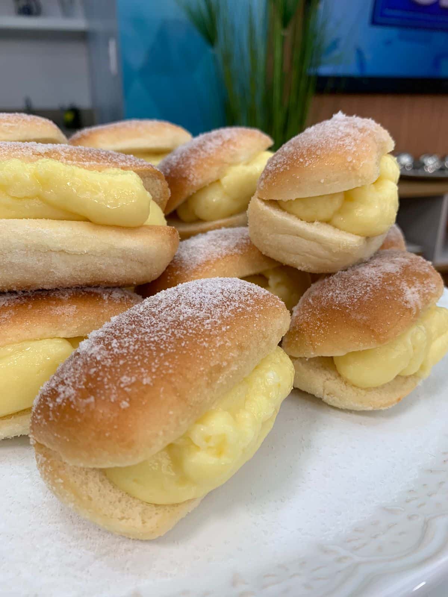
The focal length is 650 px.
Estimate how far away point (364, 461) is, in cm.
25.0
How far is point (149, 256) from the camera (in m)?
0.269
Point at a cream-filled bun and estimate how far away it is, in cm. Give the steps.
Location: (164, 405)
Opposite edges: (61, 500), (276, 297)
Span in pixels = sqrt((276 - 61)^2 + (500 - 297)^2) = 296 px
True span ≈ 9.6 cm
Depth = focal length * true span / span in pixels = 650 * 9.6 / 296 = 21.1 cm
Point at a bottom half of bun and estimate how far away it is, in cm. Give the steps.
Location: (107, 500)
Opposite edges: (37, 467), (170, 528)
Span in pixels = sqrt((170 - 37)^2 + (528 - 467)^2) = 146 px
True span ≈ 4.7 cm
Depth = focal length * true span / span in pixels = 650 * 4.7 / 146 = 20.9 cm
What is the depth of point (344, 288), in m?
0.283
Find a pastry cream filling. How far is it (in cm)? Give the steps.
Location: (213, 440)
Opposite edges: (140, 499), (292, 374)
Span in pixels = sqrt((292 - 140)^2 + (499 - 374)^2) = 197 px
True span ≈ 6.4 cm
Depth = focal length * true span / span in pixels = 650 * 6.4 / 197 = 21.1 cm
